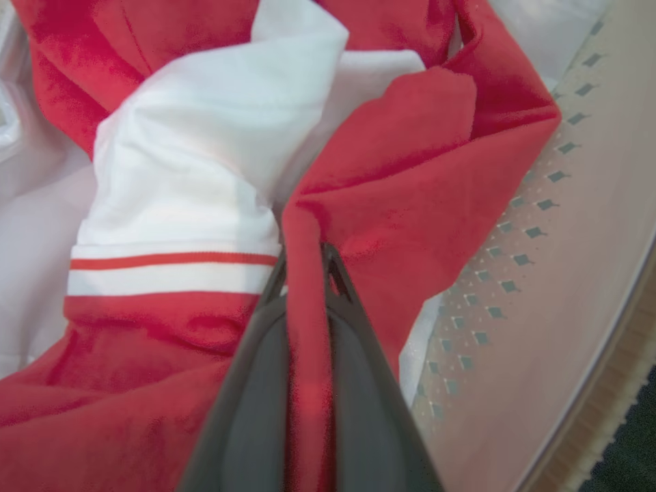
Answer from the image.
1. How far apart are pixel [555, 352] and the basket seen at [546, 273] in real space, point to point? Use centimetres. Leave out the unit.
3.4
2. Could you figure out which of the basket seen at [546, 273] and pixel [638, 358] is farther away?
basket seen at [546, 273]
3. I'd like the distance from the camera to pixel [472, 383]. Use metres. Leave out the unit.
0.161
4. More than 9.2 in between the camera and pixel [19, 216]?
No
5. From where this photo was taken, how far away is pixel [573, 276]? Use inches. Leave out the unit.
5.5
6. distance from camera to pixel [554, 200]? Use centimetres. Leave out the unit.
15.8
